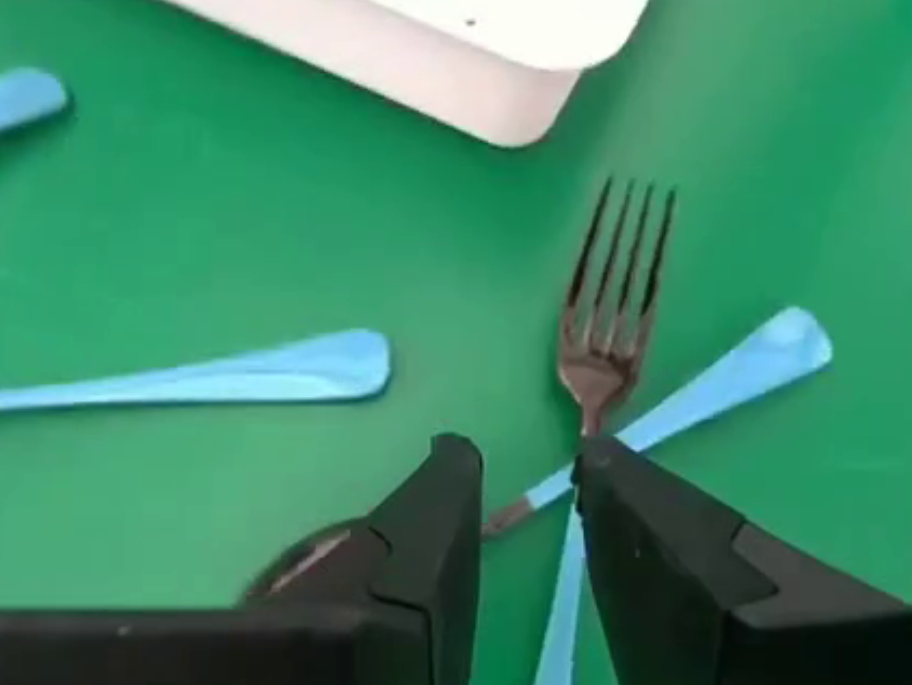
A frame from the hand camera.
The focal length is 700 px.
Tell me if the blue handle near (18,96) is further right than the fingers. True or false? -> False
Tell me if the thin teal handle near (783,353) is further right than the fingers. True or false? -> True
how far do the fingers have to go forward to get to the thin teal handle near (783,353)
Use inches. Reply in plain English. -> The approach-axis offset between the TCP and the thin teal handle near (783,353) is 2.9 inches.
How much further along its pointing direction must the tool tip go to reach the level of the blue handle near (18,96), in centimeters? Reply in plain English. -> Along the gripper's pointing direction, the blue handle near (18,96) lies ahead of the fingertips by 10.1 centimeters.
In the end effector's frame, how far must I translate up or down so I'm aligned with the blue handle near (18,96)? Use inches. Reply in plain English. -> In the gripper frame, the vertical correction needed to align with the blue handle near (18,96) is 2.2 inches up.
